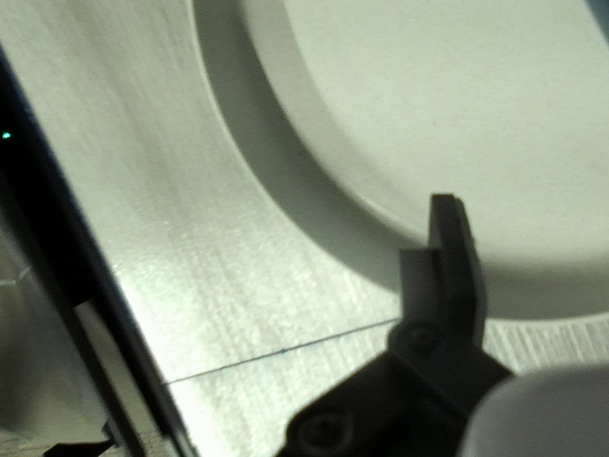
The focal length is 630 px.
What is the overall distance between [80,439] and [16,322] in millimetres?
161

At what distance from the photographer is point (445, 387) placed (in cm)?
9.8

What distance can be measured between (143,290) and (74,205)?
61 mm

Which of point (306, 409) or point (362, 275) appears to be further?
point (362, 275)

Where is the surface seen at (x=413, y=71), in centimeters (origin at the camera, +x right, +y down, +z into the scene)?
(4.4, -6.4, 25.3)

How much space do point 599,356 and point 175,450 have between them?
0.830 ft

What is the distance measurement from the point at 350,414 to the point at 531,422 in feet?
0.112

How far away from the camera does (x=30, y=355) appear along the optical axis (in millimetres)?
789

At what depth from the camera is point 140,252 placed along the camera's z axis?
355mm

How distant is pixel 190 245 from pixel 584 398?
27.7 cm

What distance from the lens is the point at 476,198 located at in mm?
255

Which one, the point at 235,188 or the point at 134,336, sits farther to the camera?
the point at 134,336

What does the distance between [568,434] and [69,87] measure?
32.6cm

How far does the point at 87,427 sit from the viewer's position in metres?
0.790

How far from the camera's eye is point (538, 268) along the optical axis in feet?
0.800

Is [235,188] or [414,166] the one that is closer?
[414,166]

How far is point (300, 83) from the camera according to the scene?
0.278 metres

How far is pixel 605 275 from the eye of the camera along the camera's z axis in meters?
0.226

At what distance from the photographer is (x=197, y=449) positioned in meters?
0.379

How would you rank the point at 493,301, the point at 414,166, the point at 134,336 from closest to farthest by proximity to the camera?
the point at 493,301 < the point at 414,166 < the point at 134,336

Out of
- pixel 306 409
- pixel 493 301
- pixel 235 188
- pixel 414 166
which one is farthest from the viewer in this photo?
pixel 235 188

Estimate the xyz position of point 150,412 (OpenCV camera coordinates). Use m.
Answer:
(-0.090, 0.109, 0.391)

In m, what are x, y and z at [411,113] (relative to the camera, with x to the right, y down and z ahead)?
(0.045, -0.048, 0.258)
